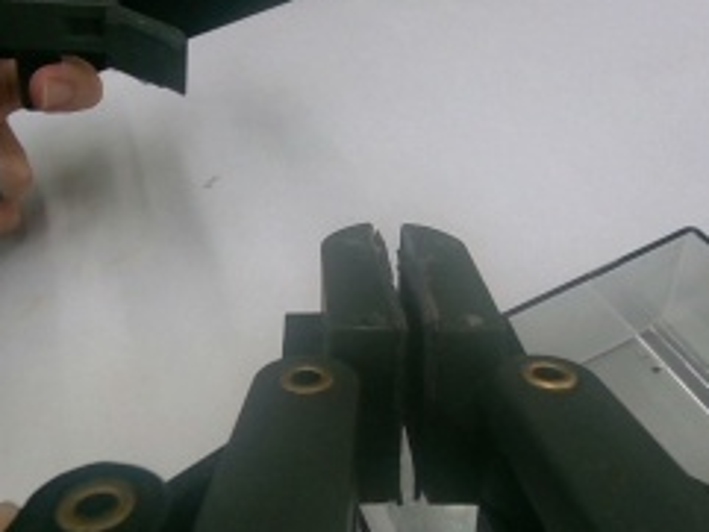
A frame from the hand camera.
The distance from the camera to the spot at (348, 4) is 15.9 inches.
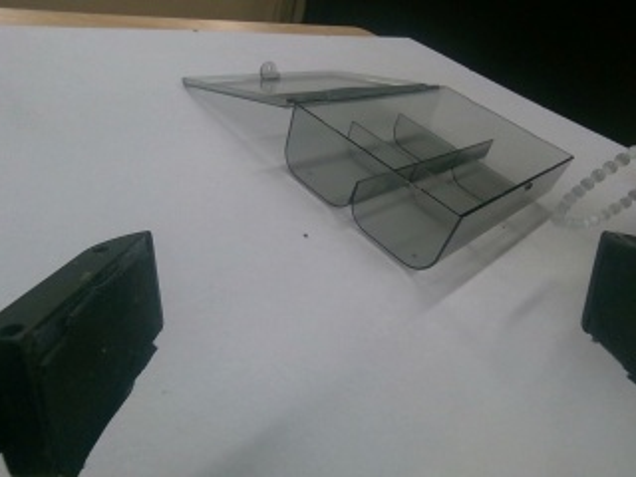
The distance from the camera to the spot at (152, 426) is 5.5 inches.
